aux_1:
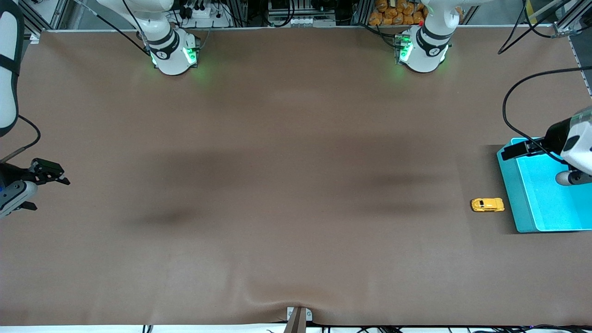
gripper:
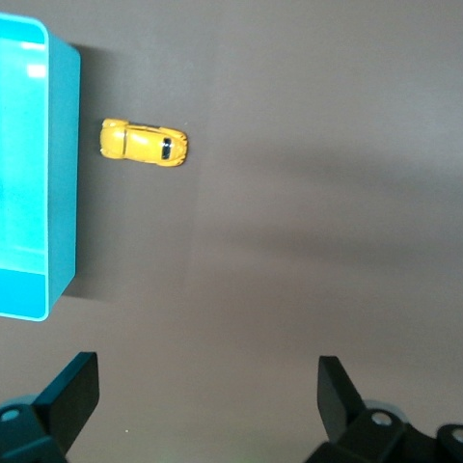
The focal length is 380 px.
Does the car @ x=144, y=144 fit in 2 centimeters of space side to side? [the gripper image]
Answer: Nope.
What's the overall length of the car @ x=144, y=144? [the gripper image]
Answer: 10.7 centimeters.
